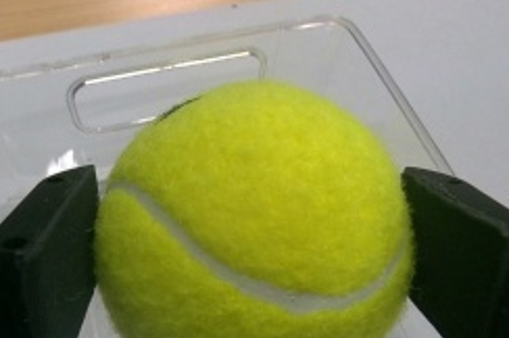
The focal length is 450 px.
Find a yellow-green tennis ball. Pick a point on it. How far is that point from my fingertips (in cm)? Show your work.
Where the fingertips would meet: pixel (239, 218), depth ≈ 10.8 cm
Yellow-green tennis ball: pixel (251, 238), depth ≈ 8.2 cm
Ahead = object depth − fingertip depth = 8.2 − 10.8 = -2.6 cm
Right of the fingertips ≈ 0.1 cm
Down from the fingertips ≈ 0.5 cm
Total distance = √(ahead² + right² + down²) = √((-2.6)² + 0.1² + 0.5²) = 2.6 cm
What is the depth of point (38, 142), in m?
0.243
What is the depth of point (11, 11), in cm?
33.2
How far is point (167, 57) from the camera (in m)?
0.184
